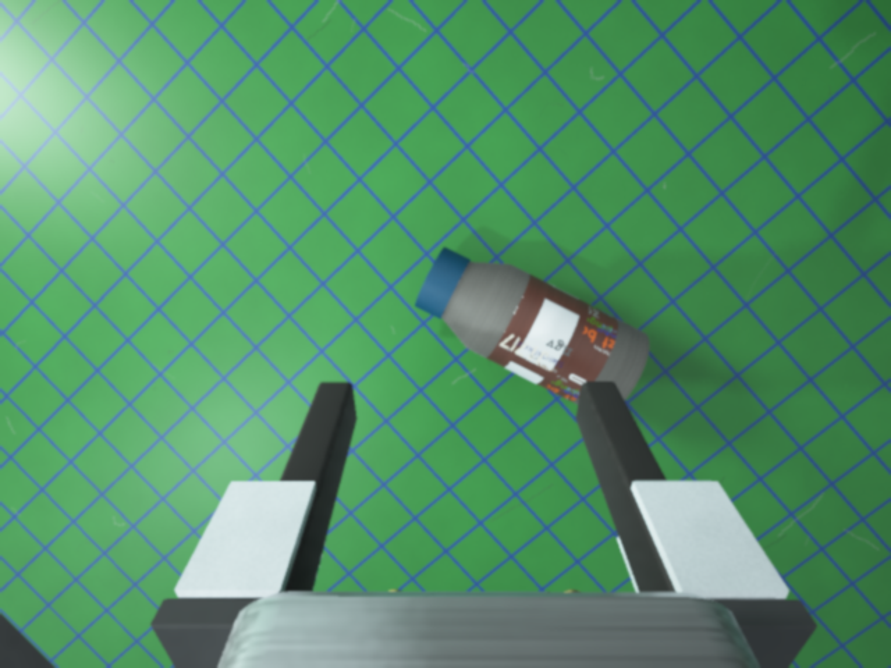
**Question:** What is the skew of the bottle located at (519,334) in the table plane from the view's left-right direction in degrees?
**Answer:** 27 deg

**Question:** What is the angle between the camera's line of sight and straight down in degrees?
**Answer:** 7 deg

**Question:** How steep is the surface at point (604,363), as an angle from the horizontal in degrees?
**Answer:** 4 deg

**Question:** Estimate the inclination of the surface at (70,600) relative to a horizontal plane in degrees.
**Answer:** 0 deg

